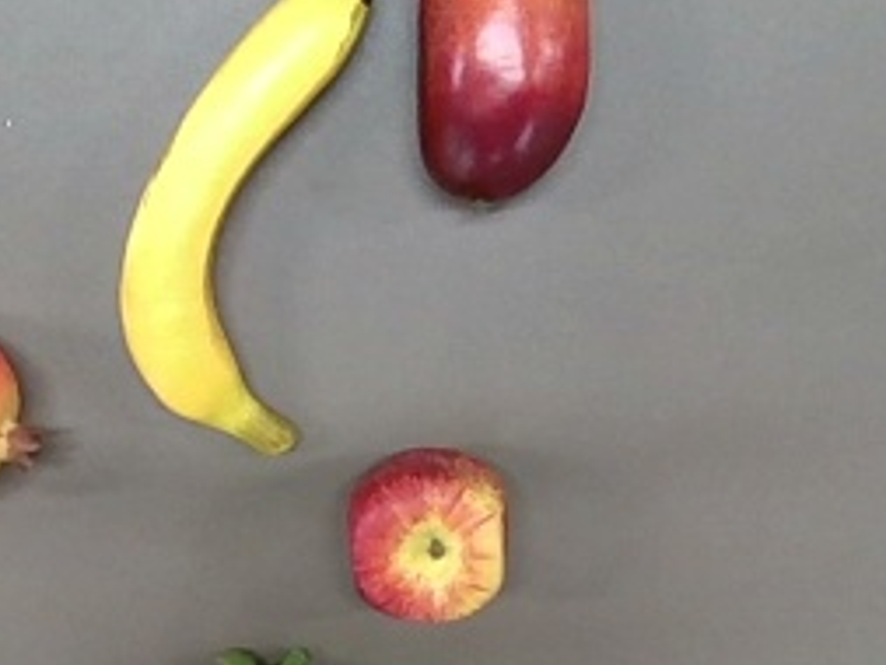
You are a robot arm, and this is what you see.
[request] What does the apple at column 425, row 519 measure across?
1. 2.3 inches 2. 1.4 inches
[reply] 1. 2.3 inches
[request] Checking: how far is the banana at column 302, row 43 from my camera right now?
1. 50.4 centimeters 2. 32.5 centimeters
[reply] 1. 50.4 centimeters
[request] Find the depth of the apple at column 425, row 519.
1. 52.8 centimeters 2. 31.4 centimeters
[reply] 1. 52.8 centimeters
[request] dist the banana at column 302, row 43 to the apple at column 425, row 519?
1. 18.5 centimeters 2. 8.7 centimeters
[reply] 1. 18.5 centimeters
